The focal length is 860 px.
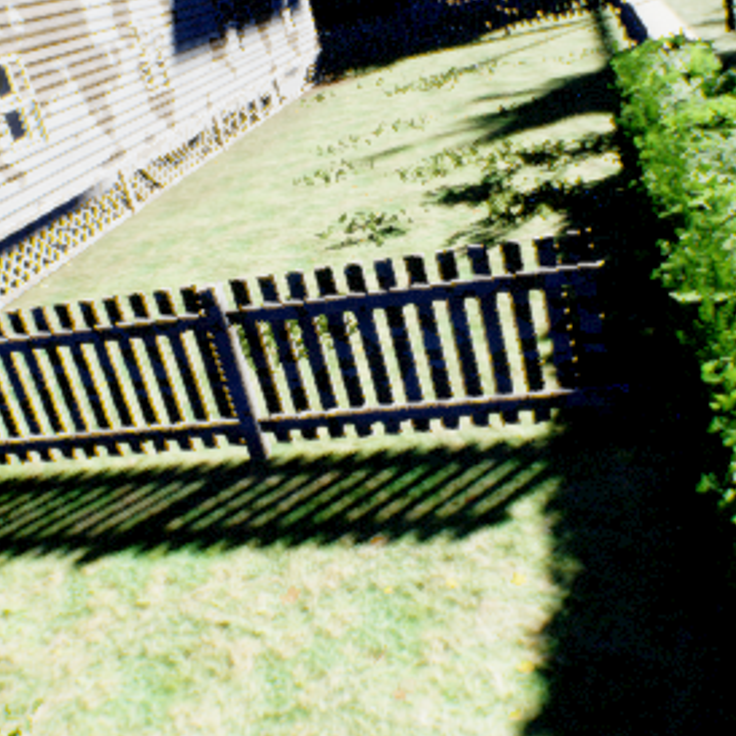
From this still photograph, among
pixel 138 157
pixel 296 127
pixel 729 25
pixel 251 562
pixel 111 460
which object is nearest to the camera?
pixel 251 562

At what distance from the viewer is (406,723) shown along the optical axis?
4872 millimetres

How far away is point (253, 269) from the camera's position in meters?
12.2

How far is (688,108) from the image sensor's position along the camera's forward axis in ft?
26.5

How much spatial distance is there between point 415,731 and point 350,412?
113 inches

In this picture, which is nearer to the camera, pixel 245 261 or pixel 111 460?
pixel 111 460

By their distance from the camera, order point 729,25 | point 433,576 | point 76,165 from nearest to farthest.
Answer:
point 433,576 < point 76,165 < point 729,25

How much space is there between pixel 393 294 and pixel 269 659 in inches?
105

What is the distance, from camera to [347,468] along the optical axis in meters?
7.15

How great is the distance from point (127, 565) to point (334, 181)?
10533 mm

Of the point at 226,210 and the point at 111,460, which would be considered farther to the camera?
the point at 226,210

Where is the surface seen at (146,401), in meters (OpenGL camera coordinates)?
(-1.96, -0.25, -7.67)

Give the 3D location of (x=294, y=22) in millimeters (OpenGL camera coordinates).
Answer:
(-2460, 11473, -27020)

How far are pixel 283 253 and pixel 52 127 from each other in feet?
17.4

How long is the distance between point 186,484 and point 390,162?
1023 cm

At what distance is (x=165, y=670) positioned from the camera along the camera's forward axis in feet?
18.5

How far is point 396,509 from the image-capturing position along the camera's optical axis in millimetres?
6530

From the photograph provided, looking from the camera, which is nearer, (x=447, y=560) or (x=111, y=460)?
(x=447, y=560)

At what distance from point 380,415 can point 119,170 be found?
11.5 meters

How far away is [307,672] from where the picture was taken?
17.5 feet

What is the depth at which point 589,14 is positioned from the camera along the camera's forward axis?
2967 cm

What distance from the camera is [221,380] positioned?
24.2 feet

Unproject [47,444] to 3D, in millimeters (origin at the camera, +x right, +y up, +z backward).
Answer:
(-2972, -653, -8085)
